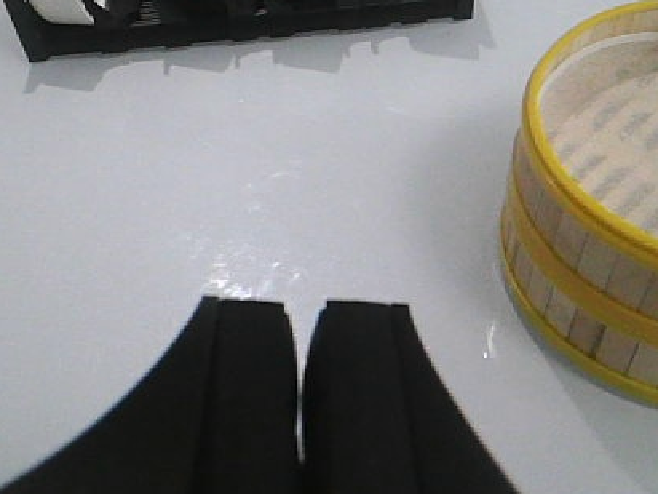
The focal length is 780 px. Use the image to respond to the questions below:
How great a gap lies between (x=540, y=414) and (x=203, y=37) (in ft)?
1.398

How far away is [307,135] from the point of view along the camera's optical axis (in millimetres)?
614

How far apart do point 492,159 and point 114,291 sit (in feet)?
0.952

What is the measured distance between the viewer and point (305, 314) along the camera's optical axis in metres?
0.514

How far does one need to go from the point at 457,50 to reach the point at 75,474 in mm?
635

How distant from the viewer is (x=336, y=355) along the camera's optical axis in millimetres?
102

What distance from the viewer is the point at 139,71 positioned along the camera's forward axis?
0.675m

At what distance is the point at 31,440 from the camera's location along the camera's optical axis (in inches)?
18.58

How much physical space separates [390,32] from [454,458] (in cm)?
63.8

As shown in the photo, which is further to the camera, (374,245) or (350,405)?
(374,245)

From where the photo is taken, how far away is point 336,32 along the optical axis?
27.19 inches

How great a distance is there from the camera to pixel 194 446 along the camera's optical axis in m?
0.080

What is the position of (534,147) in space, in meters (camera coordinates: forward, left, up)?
(0.418, -0.109, 0.053)

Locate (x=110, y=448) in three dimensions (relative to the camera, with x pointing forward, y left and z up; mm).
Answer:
(78, 21, -20)

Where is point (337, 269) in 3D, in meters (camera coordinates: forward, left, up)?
(0.534, -0.006, -0.015)

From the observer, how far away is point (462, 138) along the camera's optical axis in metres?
0.603

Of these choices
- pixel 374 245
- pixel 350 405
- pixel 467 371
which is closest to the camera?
pixel 350 405

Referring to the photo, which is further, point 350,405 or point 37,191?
point 37,191

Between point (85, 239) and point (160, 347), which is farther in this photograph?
point (85, 239)

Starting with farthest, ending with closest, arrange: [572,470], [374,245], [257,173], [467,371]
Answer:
[257,173], [374,245], [467,371], [572,470]

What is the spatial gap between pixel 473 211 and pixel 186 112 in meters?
0.250

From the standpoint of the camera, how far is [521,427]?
46.1 cm

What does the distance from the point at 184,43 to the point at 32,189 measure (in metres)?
0.193
